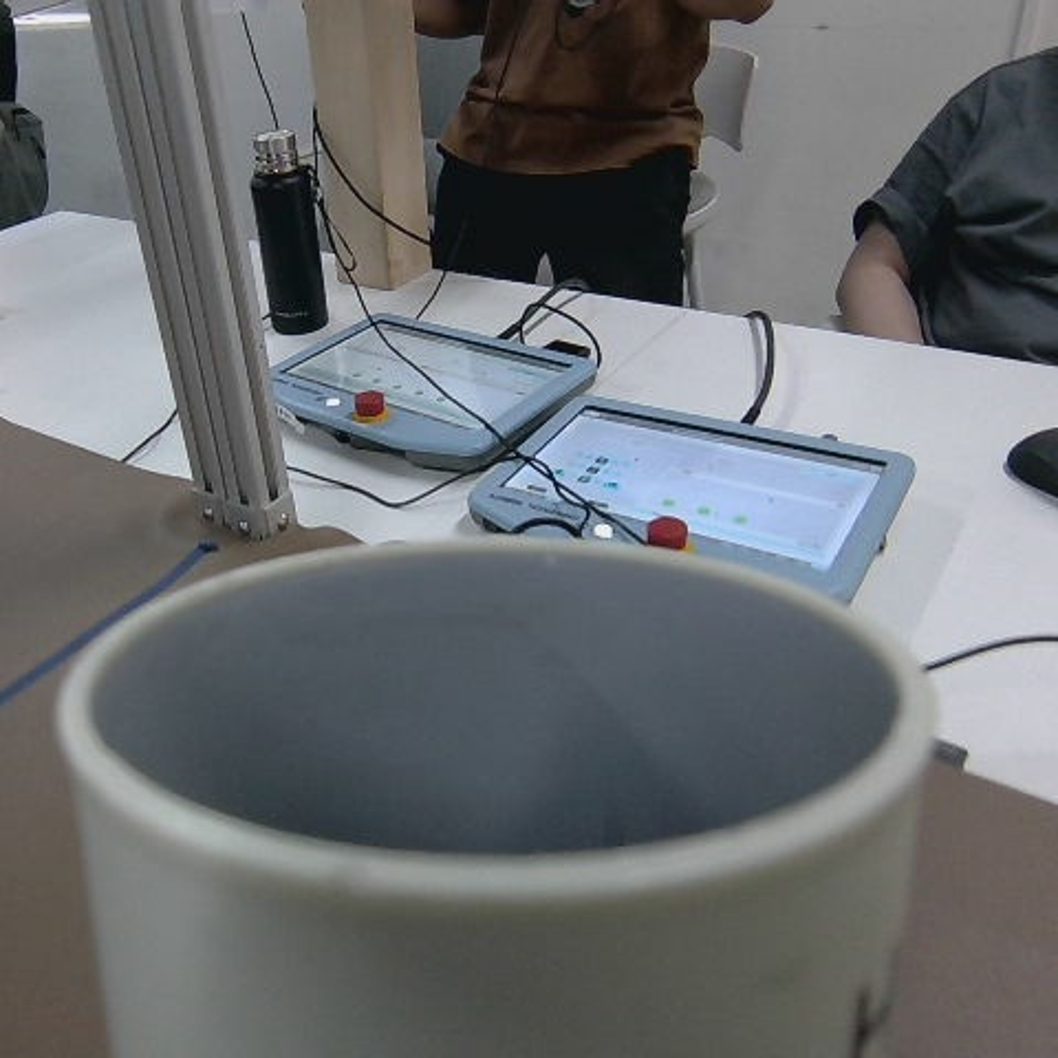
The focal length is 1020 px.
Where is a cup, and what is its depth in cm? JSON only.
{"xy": [503, 799], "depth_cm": 14.9}
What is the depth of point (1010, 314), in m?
1.195
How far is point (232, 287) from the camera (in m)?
0.577
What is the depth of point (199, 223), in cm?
55.4
